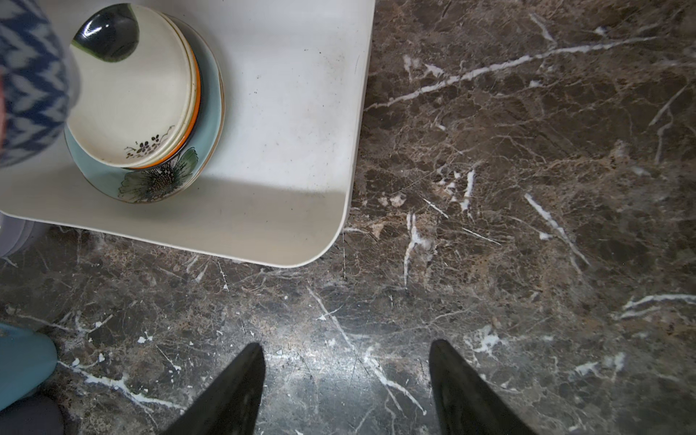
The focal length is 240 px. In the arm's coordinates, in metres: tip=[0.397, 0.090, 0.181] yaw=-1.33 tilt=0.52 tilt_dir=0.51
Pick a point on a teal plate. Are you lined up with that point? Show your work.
Teal plate: pixel (156, 183)
Going straight down, the gripper lands at: (368, 270)
Error right in the image ~ -0.239 m
Error up in the image ~ 0.089 m
Image right, in the arm's axes = (cos(yaw), sin(yaw)) = (cos(-1.33), sin(-1.33)) = (0.238, -0.971)
Image up, in the arm's axes = (-sin(yaw), cos(yaw)) = (0.971, 0.238)
Move = error right * image right + error up * image up = -0.239 * (0.238, -0.971) + 0.089 * (0.971, 0.238) = (0.030, 0.253) m
New position = tip + move = (0.397, 0.090) + (0.030, 0.253) = (0.427, 0.343) m
Distance to move = sqrt(0.030**2 + 0.253**2) = 0.255 m
Lined up (within 0.02 m)? 0.255 >= 0.02, so no
